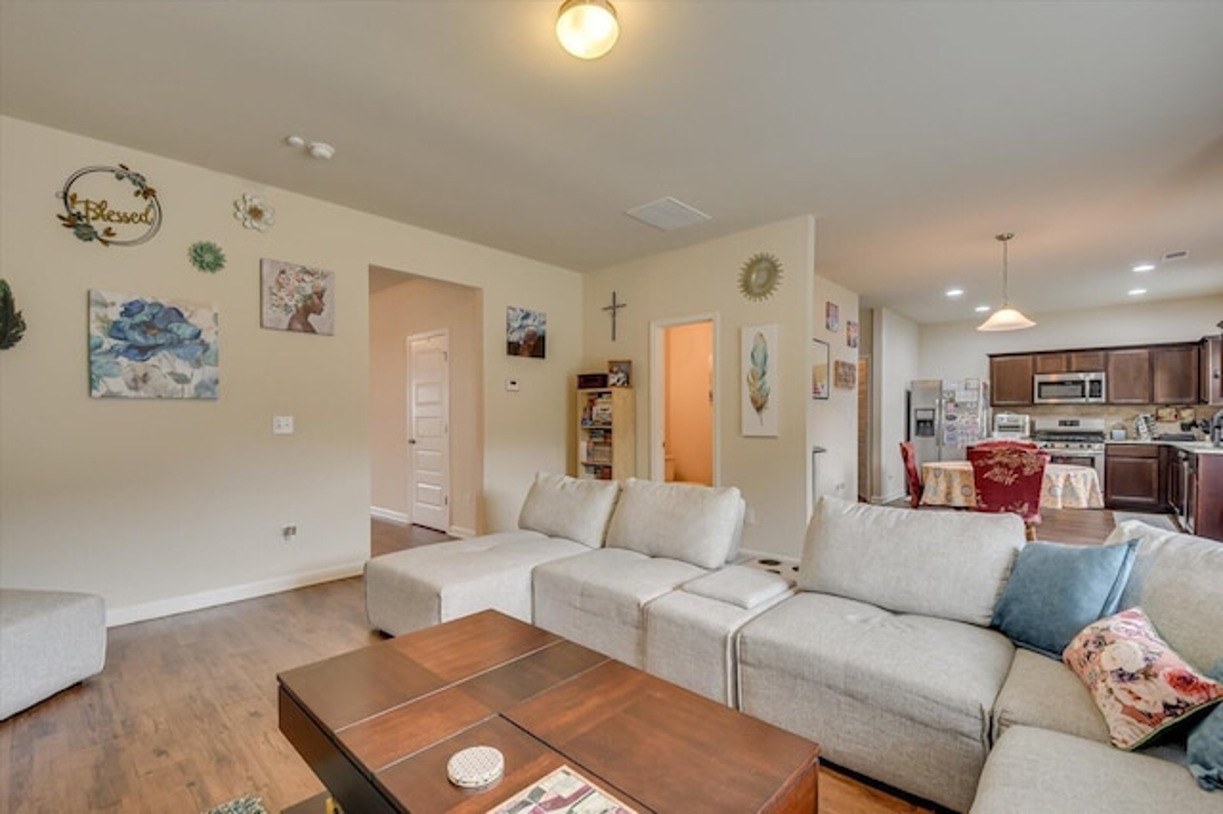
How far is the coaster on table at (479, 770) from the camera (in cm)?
115.3
